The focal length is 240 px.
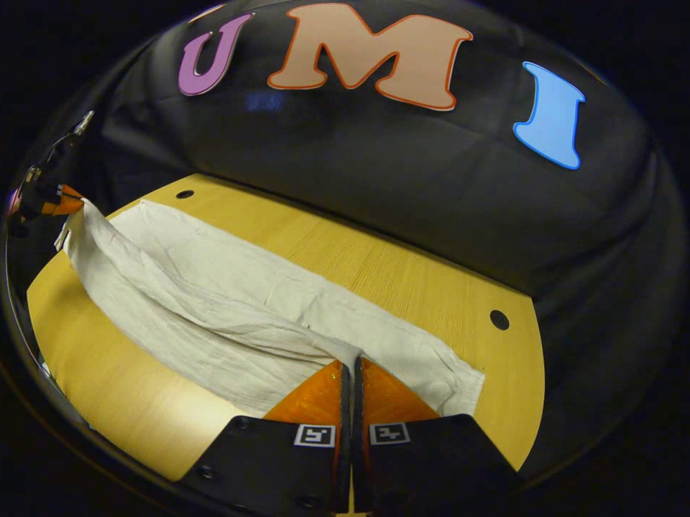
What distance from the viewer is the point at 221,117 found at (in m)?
0.432

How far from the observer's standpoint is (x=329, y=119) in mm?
391

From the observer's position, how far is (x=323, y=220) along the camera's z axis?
54.7 centimetres

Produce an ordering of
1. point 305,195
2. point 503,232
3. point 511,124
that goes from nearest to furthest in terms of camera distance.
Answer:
point 511,124 < point 503,232 < point 305,195

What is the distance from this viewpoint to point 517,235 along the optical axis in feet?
1.334

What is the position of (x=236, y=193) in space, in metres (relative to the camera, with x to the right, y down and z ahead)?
(-0.305, -0.208, 0.576)

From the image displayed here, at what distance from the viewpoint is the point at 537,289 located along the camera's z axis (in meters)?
0.468

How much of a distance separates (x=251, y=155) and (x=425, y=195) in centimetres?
43.2

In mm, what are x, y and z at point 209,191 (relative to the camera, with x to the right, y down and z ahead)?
(-392, -223, 564)

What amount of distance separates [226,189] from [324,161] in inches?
12.94

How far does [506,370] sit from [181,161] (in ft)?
3.541

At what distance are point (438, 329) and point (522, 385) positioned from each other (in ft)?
0.733

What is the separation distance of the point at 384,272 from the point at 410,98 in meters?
0.394

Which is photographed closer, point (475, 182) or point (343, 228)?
point (475, 182)

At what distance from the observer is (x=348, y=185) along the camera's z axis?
18.93 inches

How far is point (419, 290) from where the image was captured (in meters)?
0.428

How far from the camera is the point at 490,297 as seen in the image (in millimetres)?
457

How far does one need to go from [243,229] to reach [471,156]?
494 millimetres

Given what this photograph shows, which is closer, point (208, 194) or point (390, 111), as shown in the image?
point (390, 111)

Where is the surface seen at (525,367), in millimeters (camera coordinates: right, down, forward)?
(348, 235, 296)

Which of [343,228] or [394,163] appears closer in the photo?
[394,163]

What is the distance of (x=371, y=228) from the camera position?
0.550 meters

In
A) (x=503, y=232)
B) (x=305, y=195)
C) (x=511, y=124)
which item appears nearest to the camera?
(x=511, y=124)
